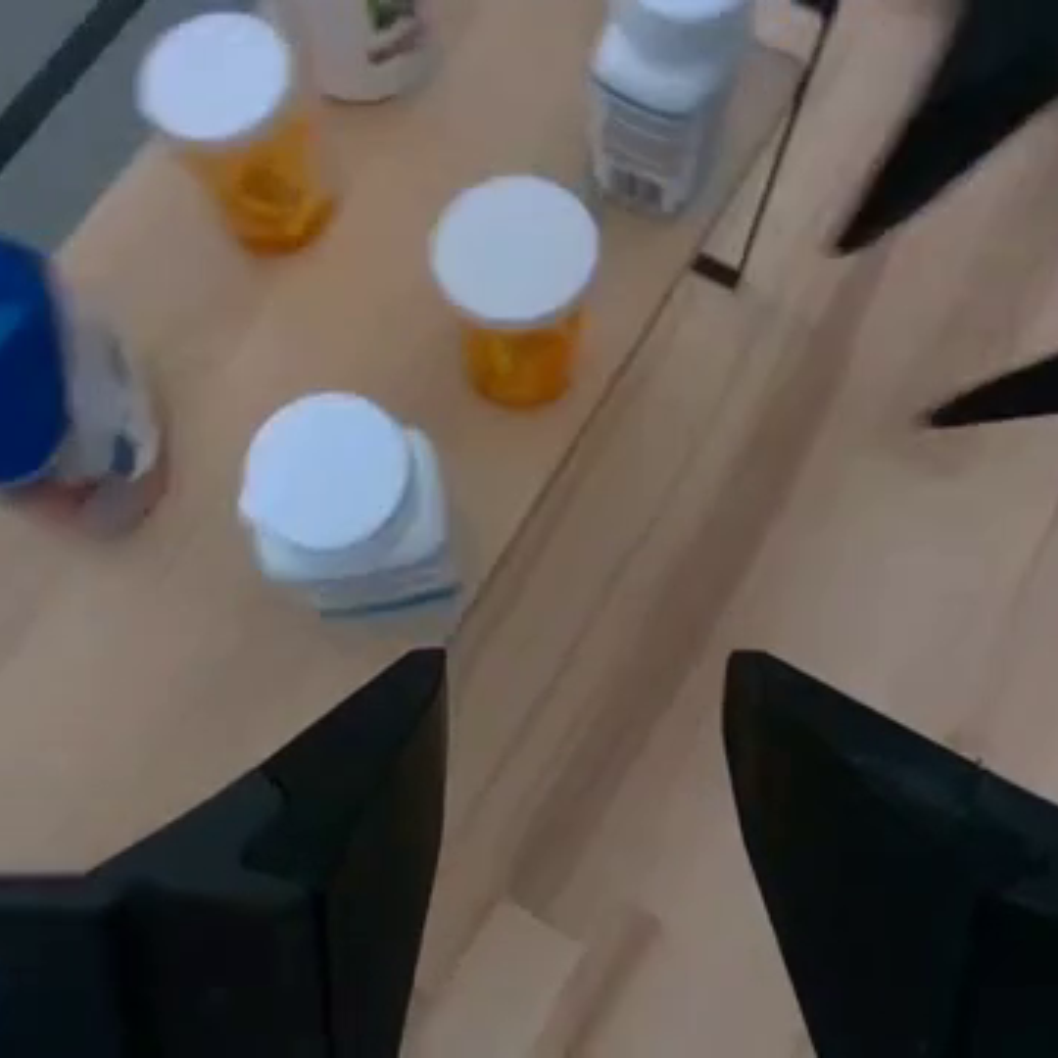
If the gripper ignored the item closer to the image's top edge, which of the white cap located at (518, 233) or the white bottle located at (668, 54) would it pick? The white cap.
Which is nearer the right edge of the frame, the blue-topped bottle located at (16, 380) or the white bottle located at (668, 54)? The white bottle.
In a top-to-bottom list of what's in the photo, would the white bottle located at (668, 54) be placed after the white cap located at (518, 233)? No.
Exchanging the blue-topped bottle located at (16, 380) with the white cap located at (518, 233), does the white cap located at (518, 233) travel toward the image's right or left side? Left.
